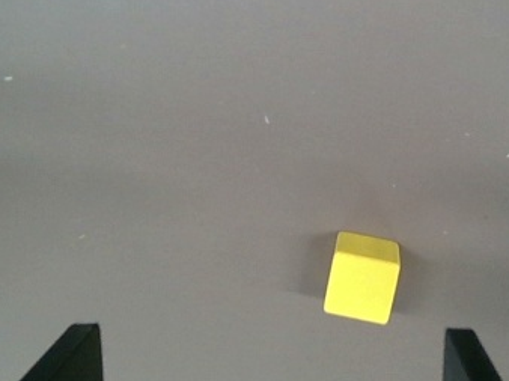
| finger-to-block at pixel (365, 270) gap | 28 centimetres |
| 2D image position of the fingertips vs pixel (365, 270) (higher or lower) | lower |
